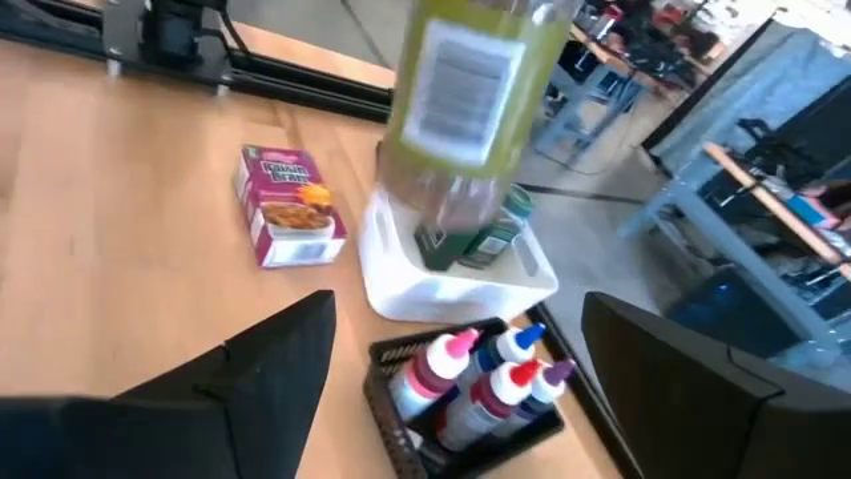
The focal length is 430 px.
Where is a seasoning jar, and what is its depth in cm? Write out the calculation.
Location: (497, 234)
Edge pixels: (473, 266), (528, 192)
Span in the image = sqrt((528 - 473)^2 + (266 - 192)^2) = 92 px
Physical span ≈ 10.9 cm
Distance from the camera = focal length * physical span / span in the image = 430 * 10.9 / 92 = 50.9 cm
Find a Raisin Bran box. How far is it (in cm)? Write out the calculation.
Location: (297, 228)
Edge pixels: (246, 216), (329, 191)
Span in the image = sqrt((329 - 246)^2 + (216 - 191)^2) = 87 px
Physical span ≈ 8.2 cm
Distance from the camera = focal length * physical span / span in the image = 430 * 8.2 / 87 = 40.5 cm
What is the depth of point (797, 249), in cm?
245.9
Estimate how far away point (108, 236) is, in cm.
33.4
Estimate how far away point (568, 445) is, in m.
0.428
